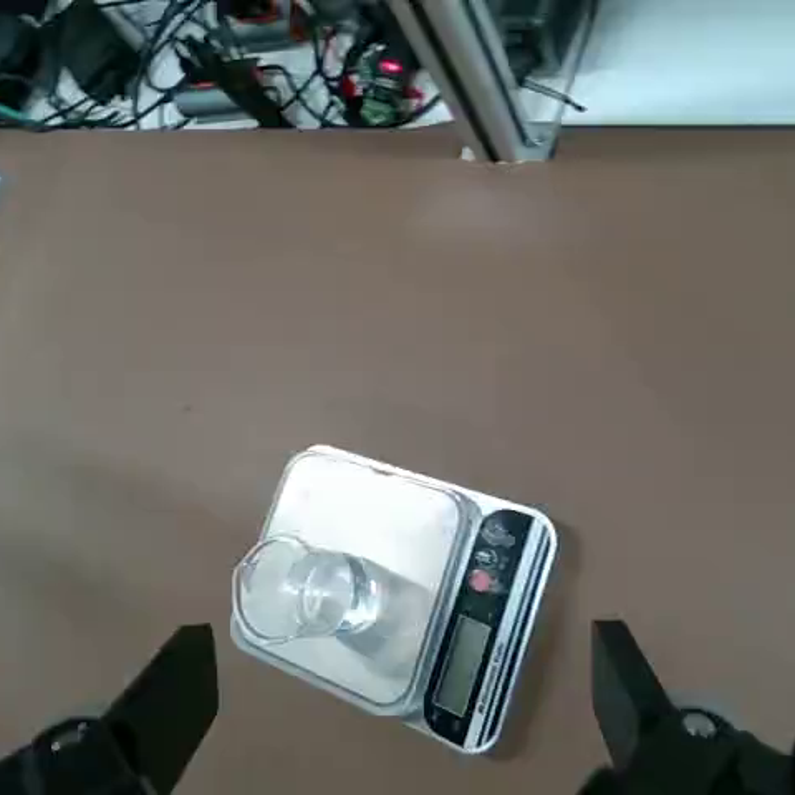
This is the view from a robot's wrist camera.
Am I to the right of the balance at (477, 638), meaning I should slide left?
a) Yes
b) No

b

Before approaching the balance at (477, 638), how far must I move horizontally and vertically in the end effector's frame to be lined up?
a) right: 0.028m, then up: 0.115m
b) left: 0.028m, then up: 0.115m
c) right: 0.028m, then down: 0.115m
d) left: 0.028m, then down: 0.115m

c

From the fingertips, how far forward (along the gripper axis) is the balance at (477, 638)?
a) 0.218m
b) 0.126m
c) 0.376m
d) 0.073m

a

